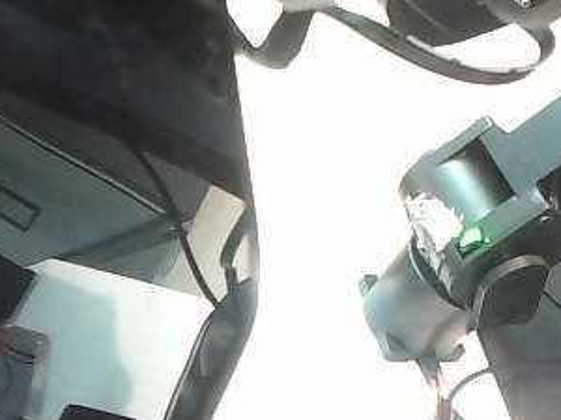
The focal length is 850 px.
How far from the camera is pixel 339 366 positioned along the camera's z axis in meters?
0.490

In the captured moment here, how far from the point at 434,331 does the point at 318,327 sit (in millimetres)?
65

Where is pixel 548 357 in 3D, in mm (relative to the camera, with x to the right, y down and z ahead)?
(173, 94, 574)

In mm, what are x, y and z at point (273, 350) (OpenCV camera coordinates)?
(-4, 77, 479)

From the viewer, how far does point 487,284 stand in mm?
439

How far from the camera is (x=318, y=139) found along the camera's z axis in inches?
24.44

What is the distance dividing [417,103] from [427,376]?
274 mm

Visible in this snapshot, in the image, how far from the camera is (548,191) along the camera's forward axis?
16.60 inches

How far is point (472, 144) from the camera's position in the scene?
438mm

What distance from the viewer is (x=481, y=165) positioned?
434 millimetres

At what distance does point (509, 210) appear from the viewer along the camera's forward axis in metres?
0.419

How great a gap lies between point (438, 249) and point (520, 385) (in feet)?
0.485

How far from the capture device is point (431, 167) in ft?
1.468

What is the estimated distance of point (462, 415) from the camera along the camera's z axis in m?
0.506

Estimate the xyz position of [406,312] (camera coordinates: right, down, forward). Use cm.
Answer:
(7.1, 5.7, 49.3)
